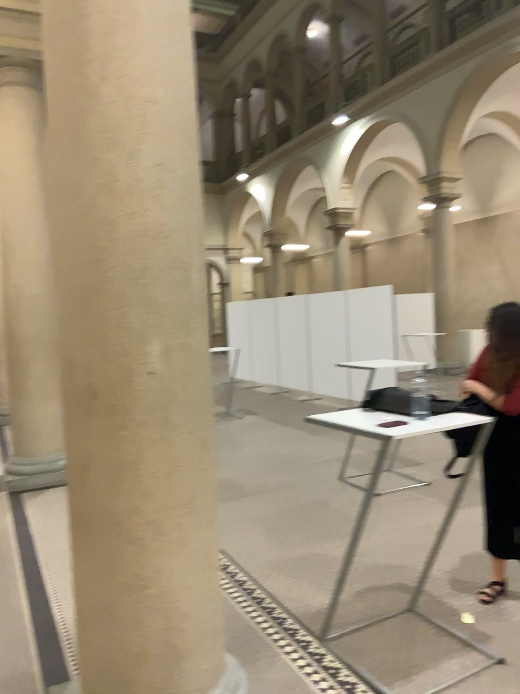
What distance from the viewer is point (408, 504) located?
4625mm

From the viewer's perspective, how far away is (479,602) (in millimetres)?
3061

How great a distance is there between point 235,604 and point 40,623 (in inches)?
40.2

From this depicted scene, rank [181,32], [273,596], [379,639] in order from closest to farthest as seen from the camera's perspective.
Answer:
[181,32] < [379,639] < [273,596]

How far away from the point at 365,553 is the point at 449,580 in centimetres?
58

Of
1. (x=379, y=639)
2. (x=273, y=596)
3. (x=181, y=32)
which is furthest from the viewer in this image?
(x=273, y=596)

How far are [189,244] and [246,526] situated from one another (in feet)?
9.80

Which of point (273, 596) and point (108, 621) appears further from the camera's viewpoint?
point (273, 596)

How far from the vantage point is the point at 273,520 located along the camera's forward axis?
4387 millimetres

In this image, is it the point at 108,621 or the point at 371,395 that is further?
the point at 371,395

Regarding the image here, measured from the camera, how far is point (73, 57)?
1858mm

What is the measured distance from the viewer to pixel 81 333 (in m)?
1.88

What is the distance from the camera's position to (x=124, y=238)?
1860 millimetres

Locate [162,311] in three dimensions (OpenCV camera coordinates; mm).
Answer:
(-311, -89, 1869)

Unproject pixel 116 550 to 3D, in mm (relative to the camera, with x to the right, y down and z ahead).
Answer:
(-467, 691, 1896)

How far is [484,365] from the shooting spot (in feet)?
9.91

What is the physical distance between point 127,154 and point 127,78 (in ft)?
0.78

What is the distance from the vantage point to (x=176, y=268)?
186 centimetres

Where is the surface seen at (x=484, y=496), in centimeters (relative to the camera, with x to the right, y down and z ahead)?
(122, 84, 312)

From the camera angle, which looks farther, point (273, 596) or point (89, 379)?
point (273, 596)

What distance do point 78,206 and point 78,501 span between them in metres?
0.96

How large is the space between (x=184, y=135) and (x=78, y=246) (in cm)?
49

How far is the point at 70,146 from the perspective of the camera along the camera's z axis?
1.86 metres
